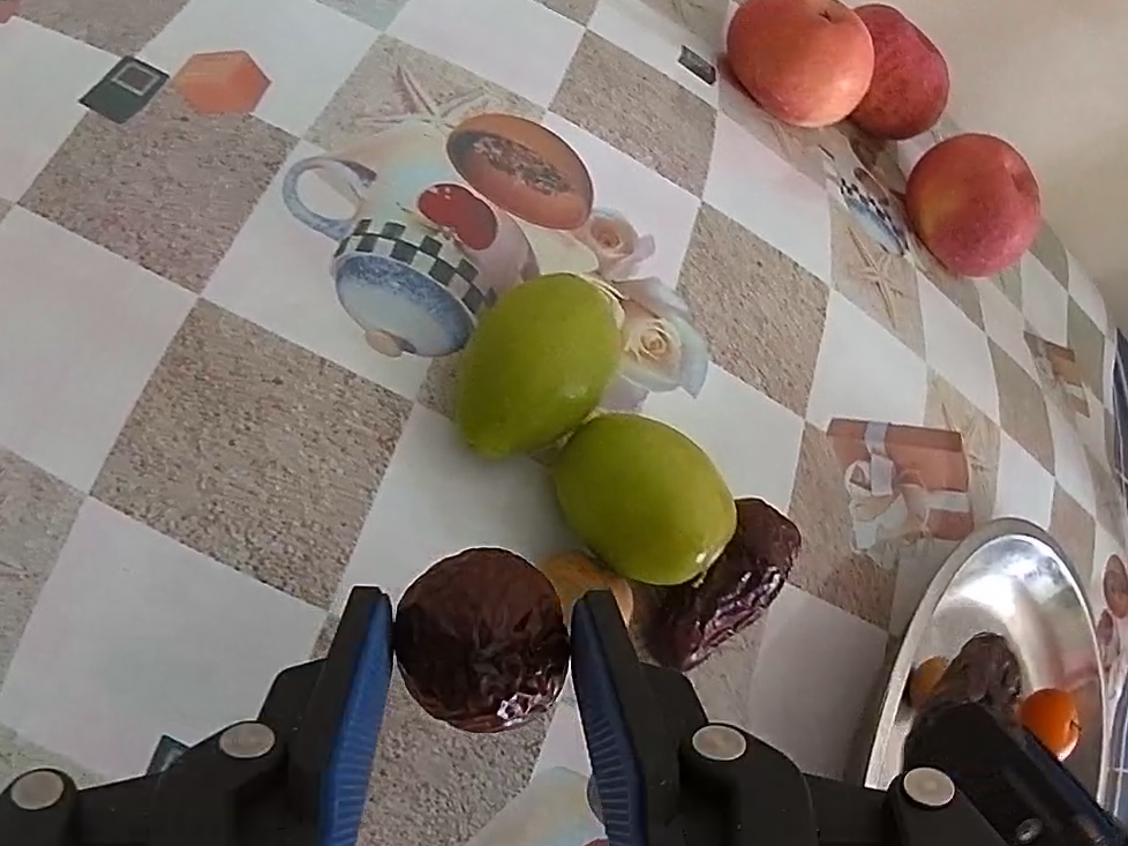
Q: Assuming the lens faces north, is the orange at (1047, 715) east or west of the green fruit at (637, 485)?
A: east
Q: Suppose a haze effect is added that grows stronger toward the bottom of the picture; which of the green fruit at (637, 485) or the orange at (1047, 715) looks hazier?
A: the orange
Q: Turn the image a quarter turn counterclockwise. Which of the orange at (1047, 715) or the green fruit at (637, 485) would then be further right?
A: the orange
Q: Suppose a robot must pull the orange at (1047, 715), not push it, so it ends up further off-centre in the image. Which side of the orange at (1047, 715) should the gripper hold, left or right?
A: right
